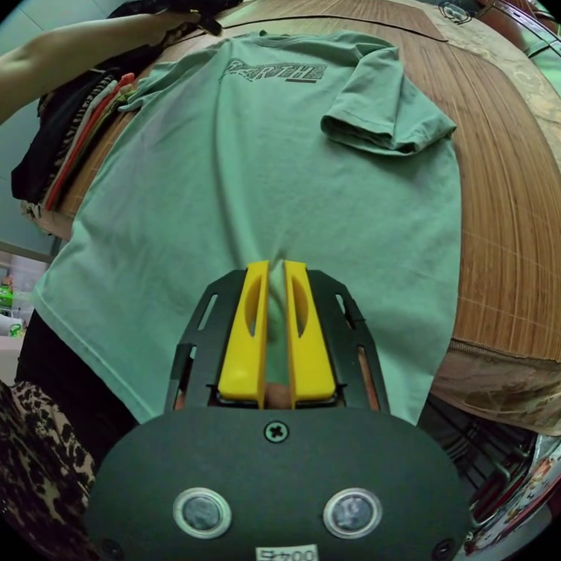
What depth would a depth sensor at the camera report for point column 343, row 337? [centimeters]

7.6 cm.

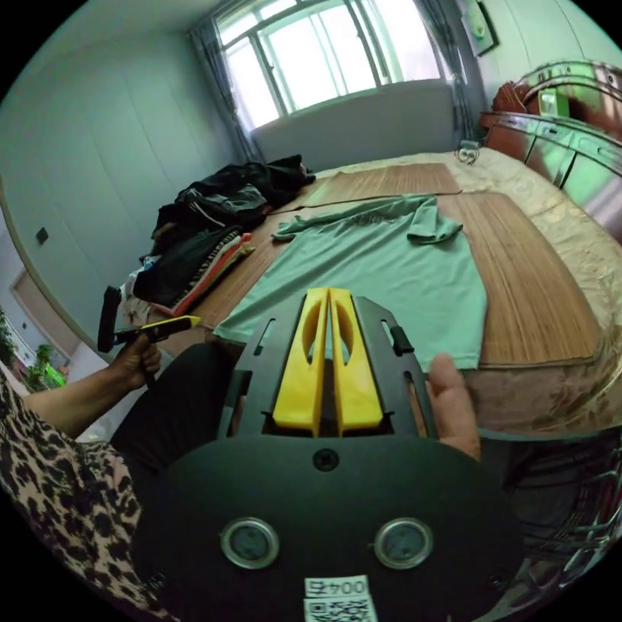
What depth would a depth sensor at the camera report for point column 451, row 289? [centimeters]

34.8 cm.

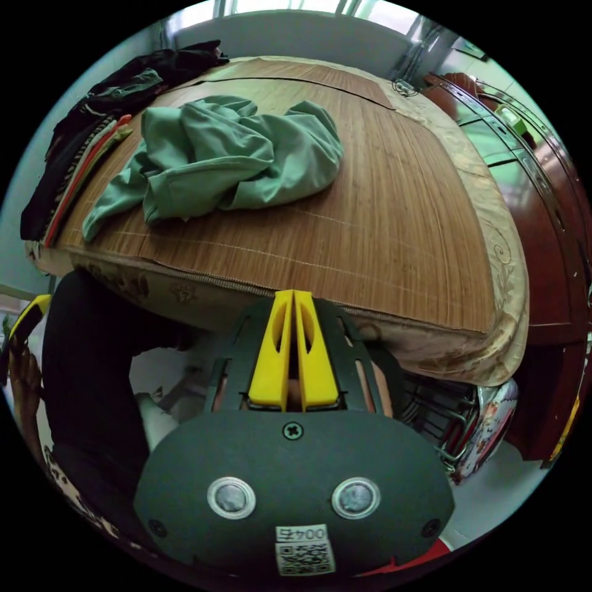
What depth would a depth sensor at the camera report for point column 169, row 230? [centimeters]

16.6 cm.

